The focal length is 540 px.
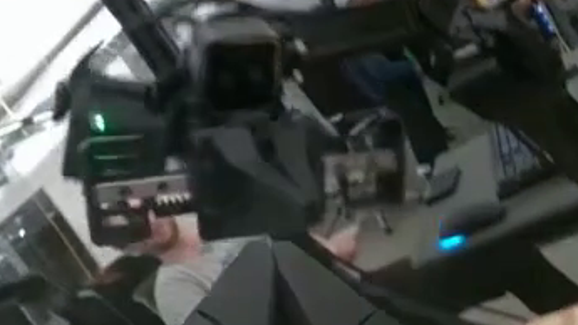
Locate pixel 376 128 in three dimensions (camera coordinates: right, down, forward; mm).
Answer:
(51, -20, 334)

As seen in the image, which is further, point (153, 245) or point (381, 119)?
point (381, 119)

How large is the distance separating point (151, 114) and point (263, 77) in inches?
3.52

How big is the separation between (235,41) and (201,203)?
0.095 metres

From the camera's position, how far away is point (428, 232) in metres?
1.123

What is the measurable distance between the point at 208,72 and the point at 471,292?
0.839m

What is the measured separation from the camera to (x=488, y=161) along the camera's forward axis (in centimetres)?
125.2

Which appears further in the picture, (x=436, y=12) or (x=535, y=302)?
(x=535, y=302)

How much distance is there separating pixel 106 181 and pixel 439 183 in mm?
1139

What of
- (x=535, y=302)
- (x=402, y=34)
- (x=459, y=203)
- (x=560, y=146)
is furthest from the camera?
(x=459, y=203)

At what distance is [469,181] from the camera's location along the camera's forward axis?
121.6 cm

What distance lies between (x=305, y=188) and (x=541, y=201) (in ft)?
2.732

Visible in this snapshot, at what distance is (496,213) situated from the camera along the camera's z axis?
101.1 centimetres

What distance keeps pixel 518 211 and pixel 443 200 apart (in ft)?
0.798

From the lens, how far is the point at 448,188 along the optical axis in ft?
4.159

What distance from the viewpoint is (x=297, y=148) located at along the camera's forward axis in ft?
0.941

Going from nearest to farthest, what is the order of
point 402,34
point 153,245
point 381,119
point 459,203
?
1. point 153,245
2. point 381,119
3. point 402,34
4. point 459,203

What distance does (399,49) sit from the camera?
0.465 meters

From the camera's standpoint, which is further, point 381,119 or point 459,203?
point 459,203

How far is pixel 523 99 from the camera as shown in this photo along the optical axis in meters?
0.495

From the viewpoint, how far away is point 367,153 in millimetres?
330

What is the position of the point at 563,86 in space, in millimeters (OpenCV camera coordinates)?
(236, -66, 504)

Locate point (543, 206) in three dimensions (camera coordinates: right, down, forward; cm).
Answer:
(41.8, 7.5, 95.9)
